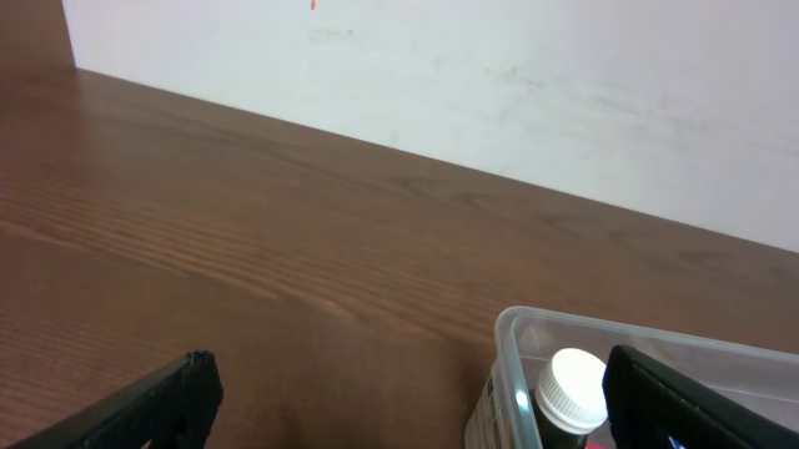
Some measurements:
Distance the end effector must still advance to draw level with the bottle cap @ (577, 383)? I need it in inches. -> Along where the gripper points, the separation between its tips and the bottle cap @ (577, 383) is 1.9in.
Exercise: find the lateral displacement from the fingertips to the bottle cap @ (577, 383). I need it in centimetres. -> To be in line with the bottle cap @ (577, 383), the fingertips should slide 7.2cm to the right.
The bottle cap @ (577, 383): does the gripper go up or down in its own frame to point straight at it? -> In the gripper frame, the vertical direction toward the bottle cap @ (577, 383) is down.
